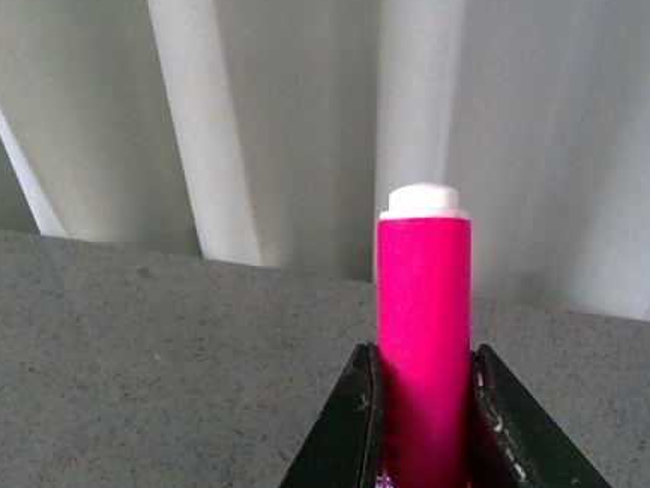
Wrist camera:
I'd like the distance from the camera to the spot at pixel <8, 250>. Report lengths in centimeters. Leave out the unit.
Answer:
51
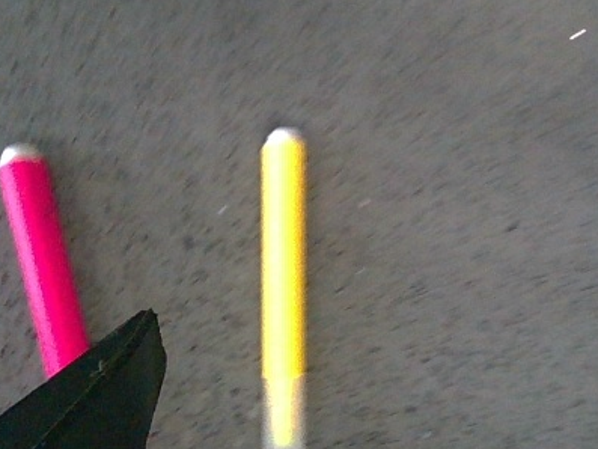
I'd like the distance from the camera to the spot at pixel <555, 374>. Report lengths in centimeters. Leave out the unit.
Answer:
26
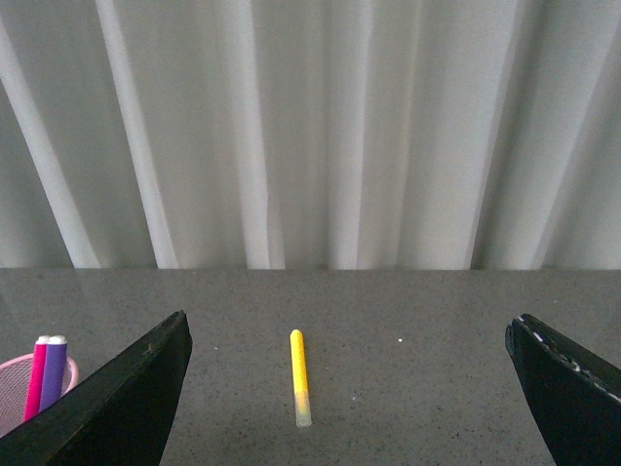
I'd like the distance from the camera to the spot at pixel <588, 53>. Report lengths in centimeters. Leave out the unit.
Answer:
47
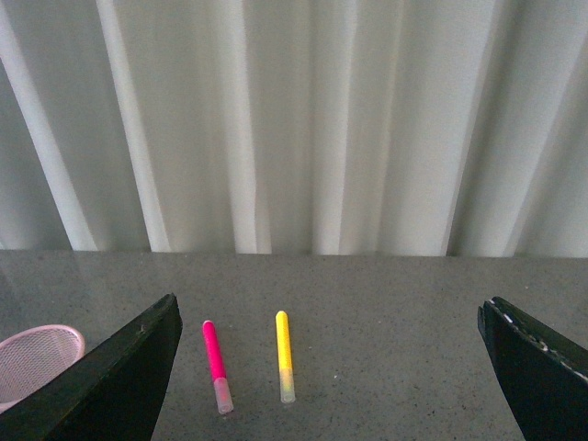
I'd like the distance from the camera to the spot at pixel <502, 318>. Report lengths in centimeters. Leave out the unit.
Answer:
9
